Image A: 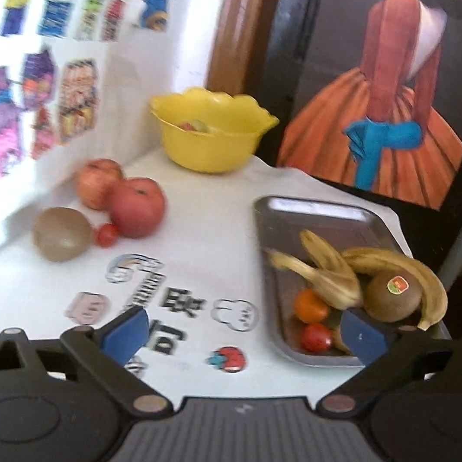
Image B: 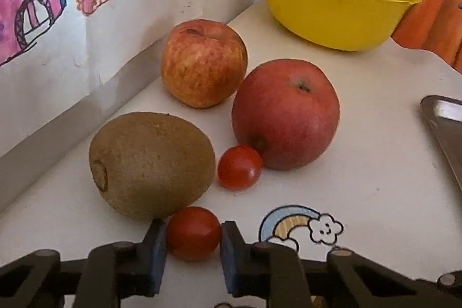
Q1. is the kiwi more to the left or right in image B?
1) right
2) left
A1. 2

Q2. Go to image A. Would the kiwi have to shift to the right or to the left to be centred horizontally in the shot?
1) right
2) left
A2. 2

